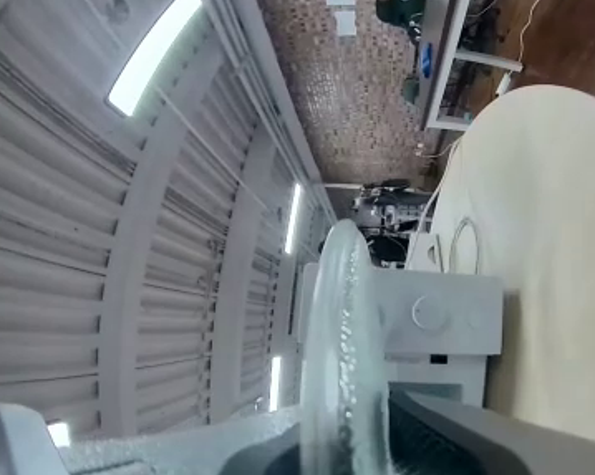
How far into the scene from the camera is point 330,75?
9.647 feet

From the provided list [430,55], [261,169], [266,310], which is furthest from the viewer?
[266,310]

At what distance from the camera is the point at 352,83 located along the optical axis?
2.962 m

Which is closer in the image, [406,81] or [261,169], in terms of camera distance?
[406,81]

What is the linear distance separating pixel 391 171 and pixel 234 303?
3532mm

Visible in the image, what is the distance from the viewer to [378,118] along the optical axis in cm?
337.8

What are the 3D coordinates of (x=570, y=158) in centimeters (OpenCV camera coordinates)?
(22.6, -8.3, 13.2)

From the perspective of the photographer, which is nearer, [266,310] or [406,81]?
[406,81]

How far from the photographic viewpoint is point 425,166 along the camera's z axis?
13.284 ft

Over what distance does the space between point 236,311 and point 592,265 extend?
3240mm

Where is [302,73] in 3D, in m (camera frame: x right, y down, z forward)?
(-0.043, -2.069, 3.021)

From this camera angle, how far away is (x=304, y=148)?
4.443 metres

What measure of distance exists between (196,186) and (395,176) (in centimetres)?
348.1

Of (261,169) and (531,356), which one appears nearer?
(531,356)

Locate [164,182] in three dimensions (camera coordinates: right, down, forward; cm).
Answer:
(-104.8, -43.5, 200.5)

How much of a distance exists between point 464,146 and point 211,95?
10.250 feet

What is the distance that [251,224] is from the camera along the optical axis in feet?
10.950

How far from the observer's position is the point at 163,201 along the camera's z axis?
240.1 centimetres

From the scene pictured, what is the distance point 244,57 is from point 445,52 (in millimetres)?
2560

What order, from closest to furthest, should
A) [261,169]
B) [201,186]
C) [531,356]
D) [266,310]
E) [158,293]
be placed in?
[531,356], [158,293], [201,186], [261,169], [266,310]

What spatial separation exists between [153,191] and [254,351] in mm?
3018

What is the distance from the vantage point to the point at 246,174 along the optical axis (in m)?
3.597

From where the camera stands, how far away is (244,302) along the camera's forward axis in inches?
123.37
